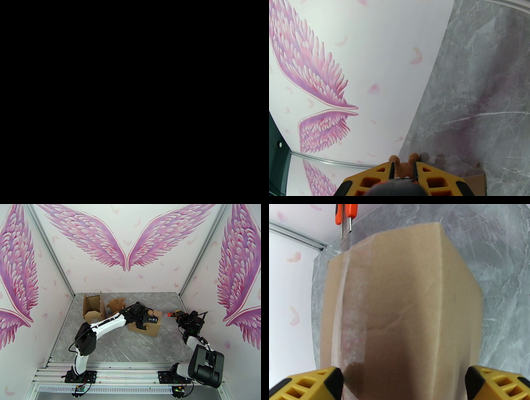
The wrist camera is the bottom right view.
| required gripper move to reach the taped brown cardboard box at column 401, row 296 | 0.5 centimeters left, 4.7 centimeters up, 2.0 centimeters forward. |
